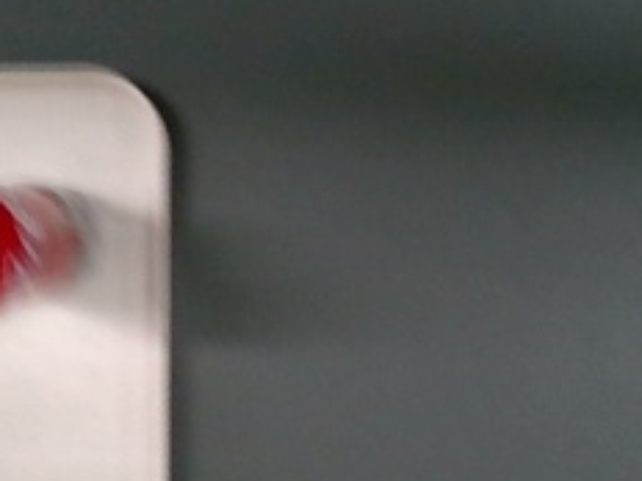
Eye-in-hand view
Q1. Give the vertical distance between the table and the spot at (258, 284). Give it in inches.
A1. around 0.0 in

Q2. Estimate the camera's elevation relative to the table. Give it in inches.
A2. around 18.9 in

